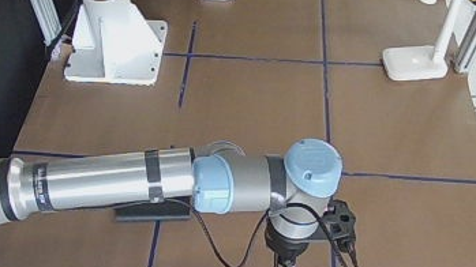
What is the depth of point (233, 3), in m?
1.629
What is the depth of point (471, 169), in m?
1.246
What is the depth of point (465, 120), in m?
1.337
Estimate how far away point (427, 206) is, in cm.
118.7
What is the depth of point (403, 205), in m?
1.187
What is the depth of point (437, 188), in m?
1.216
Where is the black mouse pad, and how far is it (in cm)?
(150, 210), 115.1 cm
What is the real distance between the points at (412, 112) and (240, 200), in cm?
87.2
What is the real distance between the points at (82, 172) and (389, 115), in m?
0.897
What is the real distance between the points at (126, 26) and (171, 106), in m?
0.252
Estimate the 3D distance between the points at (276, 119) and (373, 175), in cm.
29.4
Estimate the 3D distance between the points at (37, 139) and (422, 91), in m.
1.044
